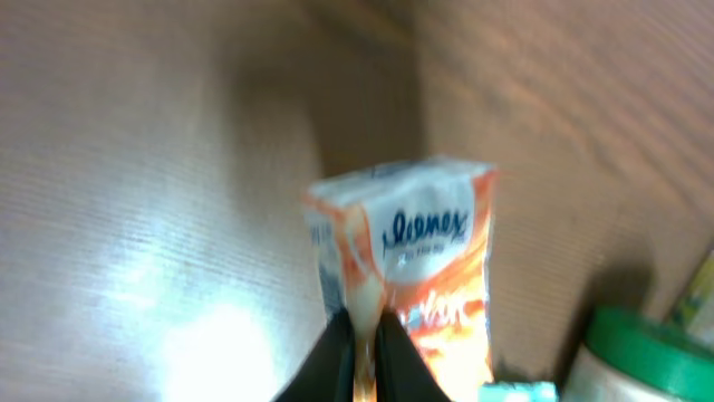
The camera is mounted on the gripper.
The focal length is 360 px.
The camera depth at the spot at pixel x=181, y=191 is 15 cm.
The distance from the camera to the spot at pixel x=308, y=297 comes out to 18 cm.
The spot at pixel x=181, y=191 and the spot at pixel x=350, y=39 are 10 cm apart.
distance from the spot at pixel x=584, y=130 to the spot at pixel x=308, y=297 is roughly 18 cm
